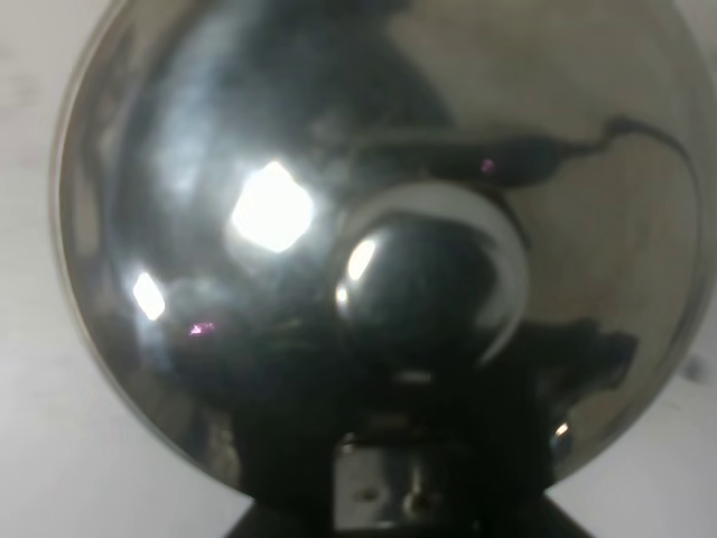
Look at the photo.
camera-to-spot at <29, 510> distance: 23.0 centimetres.
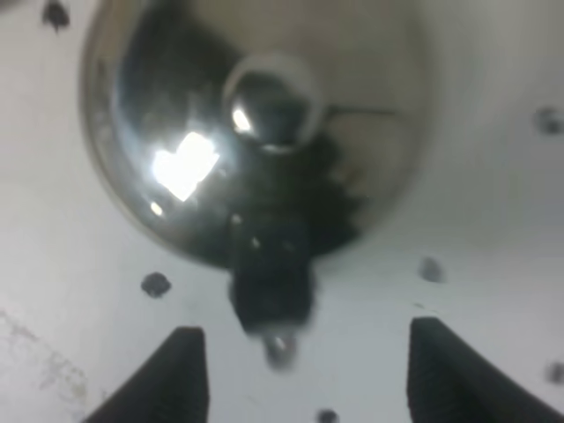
camera-to-spot at <454, 163> distance: 21.5 centimetres.
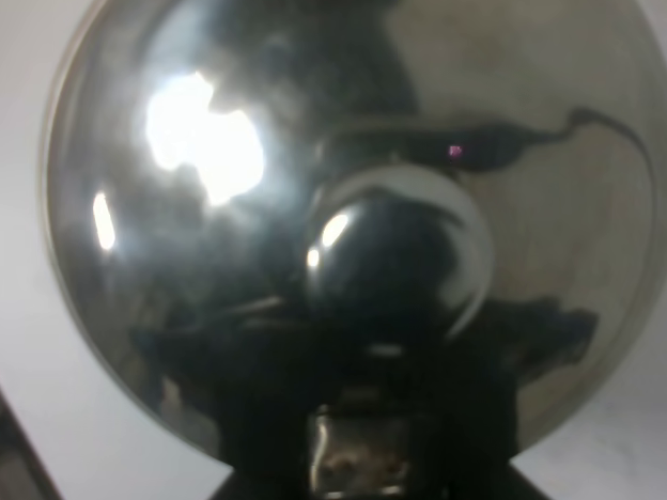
camera-to-spot at <73, 485> distance: 24.6 centimetres.
